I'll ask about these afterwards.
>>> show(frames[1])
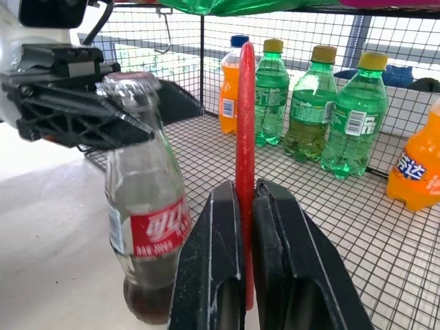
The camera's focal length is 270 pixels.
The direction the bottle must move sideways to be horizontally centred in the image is left.
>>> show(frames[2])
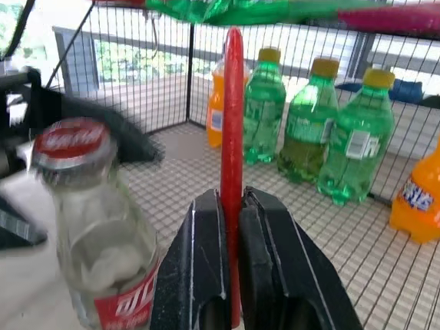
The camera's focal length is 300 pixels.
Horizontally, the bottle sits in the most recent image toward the right.
